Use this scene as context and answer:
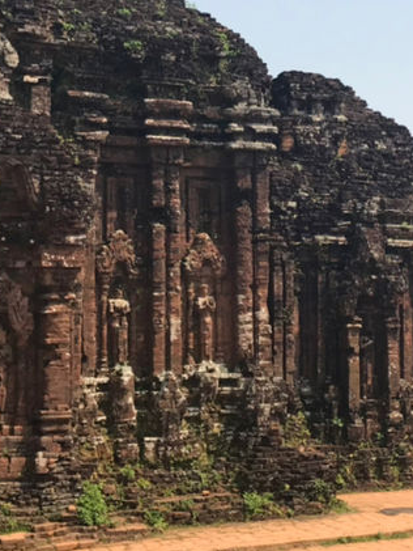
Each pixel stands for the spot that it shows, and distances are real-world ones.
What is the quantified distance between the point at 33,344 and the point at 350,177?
6842 millimetres

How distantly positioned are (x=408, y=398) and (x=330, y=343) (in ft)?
5.46

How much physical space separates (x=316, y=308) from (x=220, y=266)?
2.40 m

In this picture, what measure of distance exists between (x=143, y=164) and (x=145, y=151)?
188mm

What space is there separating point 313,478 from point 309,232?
4223mm

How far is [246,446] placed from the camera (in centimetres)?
1489

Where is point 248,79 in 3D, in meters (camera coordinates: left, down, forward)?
(-0.63, -2.93, 15.86)

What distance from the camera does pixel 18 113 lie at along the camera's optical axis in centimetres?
1321

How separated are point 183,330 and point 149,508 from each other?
2.70m

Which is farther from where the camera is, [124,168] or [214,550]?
[124,168]

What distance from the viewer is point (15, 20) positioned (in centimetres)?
1395

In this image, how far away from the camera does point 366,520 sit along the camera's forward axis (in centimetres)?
1433

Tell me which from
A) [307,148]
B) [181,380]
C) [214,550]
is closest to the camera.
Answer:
[214,550]

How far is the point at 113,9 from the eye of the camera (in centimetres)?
1522

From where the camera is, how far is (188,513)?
1365cm

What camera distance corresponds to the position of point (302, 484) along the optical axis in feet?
48.0

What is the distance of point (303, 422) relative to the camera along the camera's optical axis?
1668 cm

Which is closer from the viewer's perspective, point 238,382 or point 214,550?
point 214,550

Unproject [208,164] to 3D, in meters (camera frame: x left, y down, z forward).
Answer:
(-0.03, -1.62, 15.54)

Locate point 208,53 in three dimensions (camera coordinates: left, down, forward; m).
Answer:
(-0.03, -3.27, 15.61)

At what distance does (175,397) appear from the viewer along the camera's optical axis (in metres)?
14.6

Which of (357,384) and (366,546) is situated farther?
(357,384)

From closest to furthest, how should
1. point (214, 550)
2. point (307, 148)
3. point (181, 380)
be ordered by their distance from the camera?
point (214, 550) → point (181, 380) → point (307, 148)
